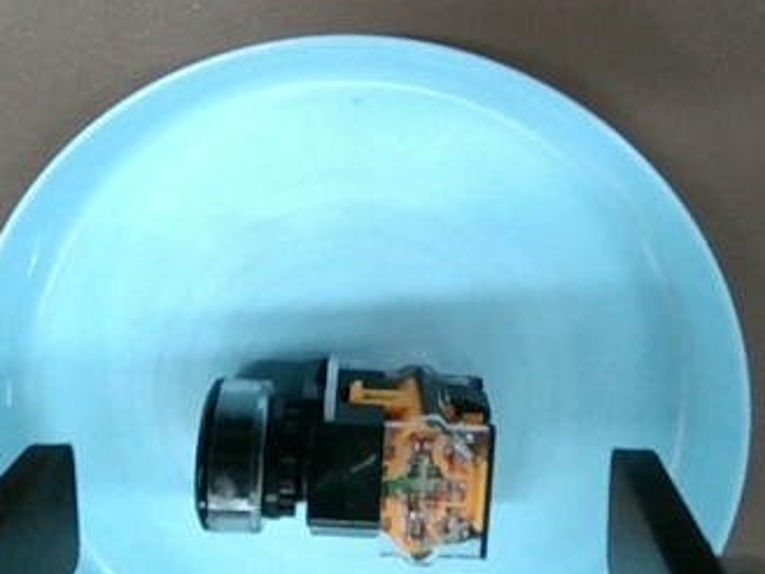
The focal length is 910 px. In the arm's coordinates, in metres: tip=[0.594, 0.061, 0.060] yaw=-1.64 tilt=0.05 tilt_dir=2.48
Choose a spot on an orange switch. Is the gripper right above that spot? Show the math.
Orange switch: pixel (348, 463)
Spot straight below the gripper: (359, 406)
Error right in the image ≈ -0.002 m
Error up in the image ≈ -0.011 m
Image right, in the arm's axes = (cos(yaw), sin(yaw)) = (cos(-1.64), sin(-1.64)) = (-0.069, -0.998)
Image up, in the arm's axes = (-sin(yaw), cos(yaw)) = (0.998, -0.069)
Move = error right × image right + error up × image up = -0.002 × (-0.069, -0.998) + (-0.011) × (0.998, -0.069) = (-0.011, 0.003) m
Target = tip + move = (0.594, 0.061) + (-0.011, 0.003) = (0.583, 0.064) m
Length of the move = √((-0.011)² + 0.003²) = 0.011 m
Lined up (within 0.02 m)? 0.011 < 0.02, so yes
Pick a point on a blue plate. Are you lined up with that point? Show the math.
Blue plate: pixel (348, 173)
Spot straight below the gripper: (359, 406)
Error right in the image ≈ -0.003 m
Error up in the image ≈ 0.051 m
Image right, in the arm's axes = (cos(yaw), sin(yaw)) = (cos(-1.64), sin(-1.64)) = (-0.069, -0.998)
Image up, in the arm's axes = (-sin(yaw), cos(yaw)) = (0.998, -0.069)
Move = error right × image right + error up × image up = -0.003 × (-0.069, -0.998) + 0.051 × (0.998, -0.069) = (0.051, -0.001) m
Target = tip + move = (0.594, 0.061) + (0.051, -0.001) = (0.645, 0.060) m
Length of the move = √(0.051² + (-0.001)²) = 0.051 m
Lined up (within 0.02 m)? 0.051 ≥ 0.02, so no
